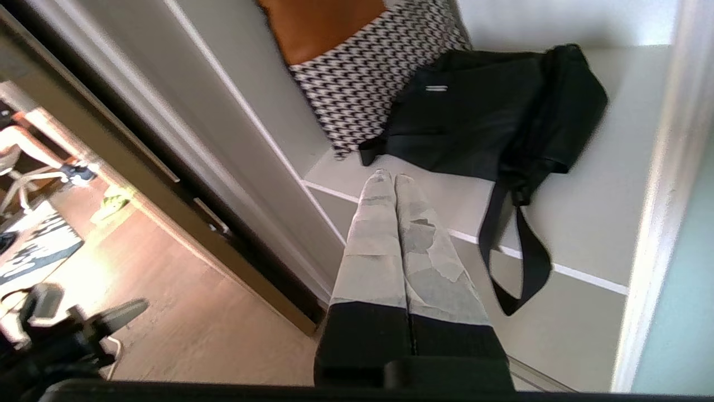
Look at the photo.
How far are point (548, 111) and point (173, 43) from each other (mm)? ~618 mm.
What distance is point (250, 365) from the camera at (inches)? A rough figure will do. ~46 in.
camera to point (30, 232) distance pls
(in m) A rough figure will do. ~3.04 m.
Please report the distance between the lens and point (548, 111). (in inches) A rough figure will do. ~21 in.
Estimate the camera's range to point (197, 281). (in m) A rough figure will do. ~1.61 m.
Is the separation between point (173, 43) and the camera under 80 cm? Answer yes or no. Yes.
